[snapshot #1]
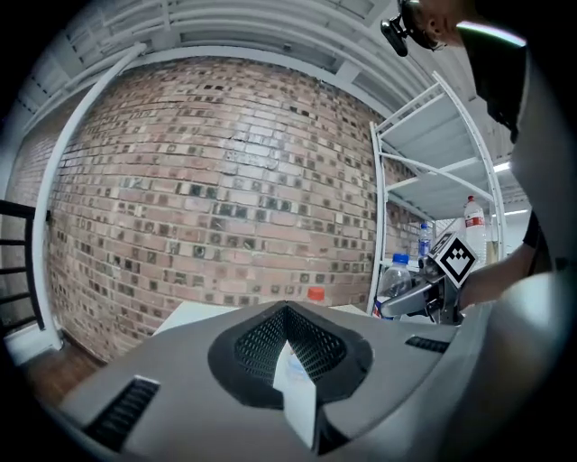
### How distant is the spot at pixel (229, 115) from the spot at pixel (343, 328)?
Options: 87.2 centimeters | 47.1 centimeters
87.2 centimeters

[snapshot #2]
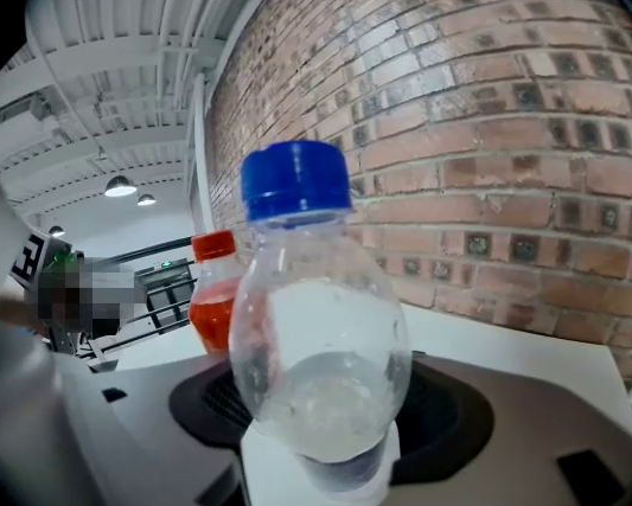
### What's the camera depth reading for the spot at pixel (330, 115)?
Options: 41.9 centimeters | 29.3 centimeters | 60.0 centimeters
41.9 centimeters

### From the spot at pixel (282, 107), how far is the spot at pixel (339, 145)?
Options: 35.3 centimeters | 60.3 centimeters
35.3 centimeters

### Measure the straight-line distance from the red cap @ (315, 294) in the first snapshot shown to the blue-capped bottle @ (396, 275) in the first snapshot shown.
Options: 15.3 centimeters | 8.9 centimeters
15.3 centimeters

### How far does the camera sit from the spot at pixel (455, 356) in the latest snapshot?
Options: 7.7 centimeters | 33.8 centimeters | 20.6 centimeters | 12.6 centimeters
20.6 centimeters

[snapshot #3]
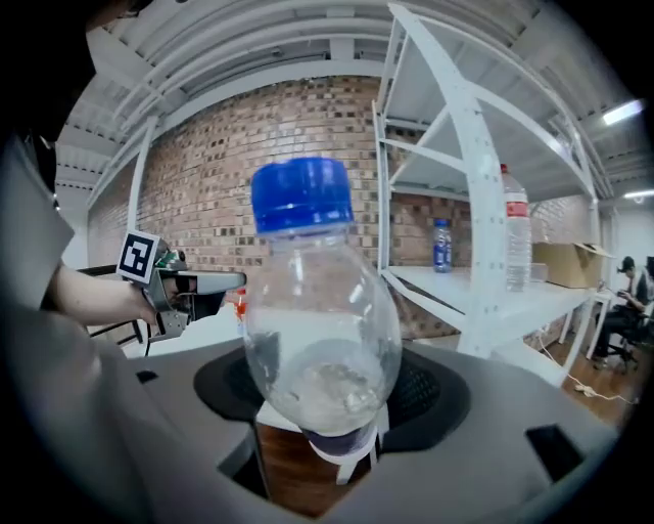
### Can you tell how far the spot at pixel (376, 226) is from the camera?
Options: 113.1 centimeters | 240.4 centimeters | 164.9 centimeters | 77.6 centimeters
77.6 centimeters

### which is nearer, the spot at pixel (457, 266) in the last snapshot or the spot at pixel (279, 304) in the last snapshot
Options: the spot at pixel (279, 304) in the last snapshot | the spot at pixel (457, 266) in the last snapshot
the spot at pixel (279, 304) in the last snapshot

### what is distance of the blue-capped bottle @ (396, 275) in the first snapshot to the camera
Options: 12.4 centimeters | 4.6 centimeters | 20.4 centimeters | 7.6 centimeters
20.4 centimeters

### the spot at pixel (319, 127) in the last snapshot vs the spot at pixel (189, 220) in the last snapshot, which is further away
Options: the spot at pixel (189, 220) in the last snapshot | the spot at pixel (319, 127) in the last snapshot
the spot at pixel (189, 220) in the last snapshot

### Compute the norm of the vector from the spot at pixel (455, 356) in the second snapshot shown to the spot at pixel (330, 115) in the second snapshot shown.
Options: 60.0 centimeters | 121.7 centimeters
60.0 centimeters

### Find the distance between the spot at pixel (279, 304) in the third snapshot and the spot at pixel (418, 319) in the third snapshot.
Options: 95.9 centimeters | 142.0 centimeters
95.9 centimeters

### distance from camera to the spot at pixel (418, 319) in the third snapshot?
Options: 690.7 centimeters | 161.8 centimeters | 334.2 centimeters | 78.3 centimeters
78.3 centimeters

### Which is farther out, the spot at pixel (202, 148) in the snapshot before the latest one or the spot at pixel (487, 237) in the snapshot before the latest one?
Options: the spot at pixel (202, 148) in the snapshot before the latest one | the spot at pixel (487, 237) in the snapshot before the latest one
the spot at pixel (202, 148) in the snapshot before the latest one

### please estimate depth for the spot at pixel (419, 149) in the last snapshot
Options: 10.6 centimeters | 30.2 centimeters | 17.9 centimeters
30.2 centimeters

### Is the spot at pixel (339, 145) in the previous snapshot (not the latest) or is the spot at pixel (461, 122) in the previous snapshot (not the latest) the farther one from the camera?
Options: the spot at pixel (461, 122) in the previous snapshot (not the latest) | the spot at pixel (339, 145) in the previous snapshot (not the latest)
the spot at pixel (339, 145) in the previous snapshot (not the latest)

